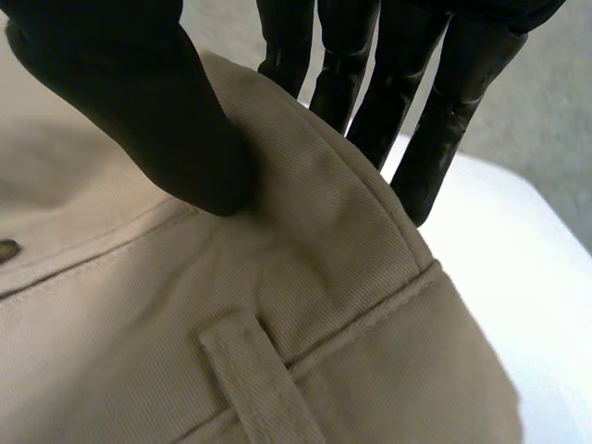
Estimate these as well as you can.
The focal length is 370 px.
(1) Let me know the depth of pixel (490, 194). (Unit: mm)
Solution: The depth is 477 millimeters.
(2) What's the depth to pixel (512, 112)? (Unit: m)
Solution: Estimated at 0.537 meters.
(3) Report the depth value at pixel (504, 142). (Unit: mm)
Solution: I'd say 561 millimeters.
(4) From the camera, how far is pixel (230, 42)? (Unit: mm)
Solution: 560 millimeters from the camera.
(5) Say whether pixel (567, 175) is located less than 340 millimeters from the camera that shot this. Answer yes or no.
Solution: no
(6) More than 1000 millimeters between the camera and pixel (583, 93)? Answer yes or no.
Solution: no
